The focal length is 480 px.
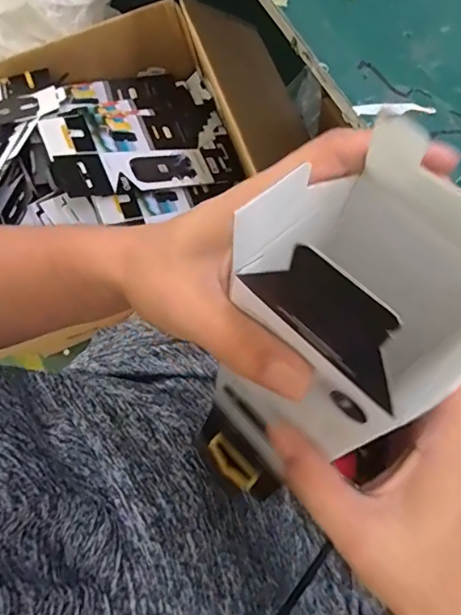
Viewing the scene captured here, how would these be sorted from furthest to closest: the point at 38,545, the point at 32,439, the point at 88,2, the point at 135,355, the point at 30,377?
the point at 88,2 > the point at 135,355 > the point at 30,377 > the point at 32,439 > the point at 38,545

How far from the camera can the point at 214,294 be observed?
0.636 ft

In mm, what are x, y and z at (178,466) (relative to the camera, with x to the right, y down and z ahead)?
(-37, 112, 374)

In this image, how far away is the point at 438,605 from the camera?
0.23 m

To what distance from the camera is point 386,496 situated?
22.6cm

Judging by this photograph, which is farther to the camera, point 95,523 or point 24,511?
point 95,523

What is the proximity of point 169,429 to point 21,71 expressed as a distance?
73.9 centimetres

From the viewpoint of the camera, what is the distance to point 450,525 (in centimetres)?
22.2

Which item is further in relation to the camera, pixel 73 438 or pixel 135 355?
pixel 135 355

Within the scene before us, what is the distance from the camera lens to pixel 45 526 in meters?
0.26

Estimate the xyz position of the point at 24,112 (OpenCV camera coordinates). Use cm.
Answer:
(-33.6, -32.0, 76.5)

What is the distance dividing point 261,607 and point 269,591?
0.01 meters

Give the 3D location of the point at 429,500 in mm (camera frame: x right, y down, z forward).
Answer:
(87, 82, 222)

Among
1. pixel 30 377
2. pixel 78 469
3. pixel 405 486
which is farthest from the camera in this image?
pixel 30 377

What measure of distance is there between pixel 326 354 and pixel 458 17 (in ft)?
1.32

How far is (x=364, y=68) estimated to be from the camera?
0.40 m

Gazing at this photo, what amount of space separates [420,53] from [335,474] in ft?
1.19

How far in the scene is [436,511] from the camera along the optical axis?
8.72 inches

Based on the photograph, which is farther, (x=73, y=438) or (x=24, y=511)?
(x=73, y=438)

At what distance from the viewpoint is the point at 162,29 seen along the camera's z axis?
0.81 meters

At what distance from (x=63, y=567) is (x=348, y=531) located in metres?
0.15

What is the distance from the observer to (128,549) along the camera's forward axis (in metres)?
0.32

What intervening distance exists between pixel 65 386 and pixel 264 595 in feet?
0.70
